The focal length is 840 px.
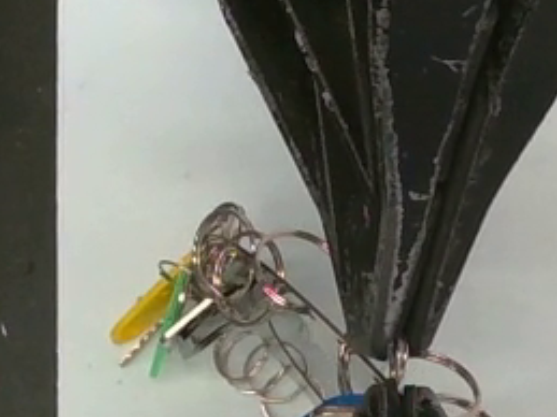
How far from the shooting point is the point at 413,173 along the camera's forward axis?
0.439 ft

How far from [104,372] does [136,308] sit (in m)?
0.03

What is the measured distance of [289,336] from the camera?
309mm

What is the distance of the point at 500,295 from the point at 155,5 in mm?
172

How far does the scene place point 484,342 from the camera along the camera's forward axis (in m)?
0.32

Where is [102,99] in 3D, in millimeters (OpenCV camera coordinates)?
(-62, -38, 323)

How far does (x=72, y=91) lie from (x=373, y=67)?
0.22m

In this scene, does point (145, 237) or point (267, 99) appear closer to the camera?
point (267, 99)

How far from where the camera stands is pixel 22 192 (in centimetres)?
31.3

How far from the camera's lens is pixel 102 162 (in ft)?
1.04

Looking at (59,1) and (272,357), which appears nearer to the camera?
(272,357)

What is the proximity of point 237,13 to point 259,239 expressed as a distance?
0.509 feet

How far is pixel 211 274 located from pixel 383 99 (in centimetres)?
18.9

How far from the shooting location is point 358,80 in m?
0.14

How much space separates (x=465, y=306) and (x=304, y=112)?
7.10 inches

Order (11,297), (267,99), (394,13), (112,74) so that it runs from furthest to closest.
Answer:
1. (112,74)
2. (11,297)
3. (267,99)
4. (394,13)

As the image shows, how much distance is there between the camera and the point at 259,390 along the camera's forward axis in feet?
0.99

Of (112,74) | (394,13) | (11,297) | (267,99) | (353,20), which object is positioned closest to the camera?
(394,13)

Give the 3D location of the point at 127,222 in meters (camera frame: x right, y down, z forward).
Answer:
(-0.053, 0.006, 0.312)

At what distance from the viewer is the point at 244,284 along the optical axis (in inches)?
12.10

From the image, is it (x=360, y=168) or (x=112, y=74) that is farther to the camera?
(x=112, y=74)

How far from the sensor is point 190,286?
304mm

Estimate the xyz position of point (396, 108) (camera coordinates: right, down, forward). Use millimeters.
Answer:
(18, -15, 125)
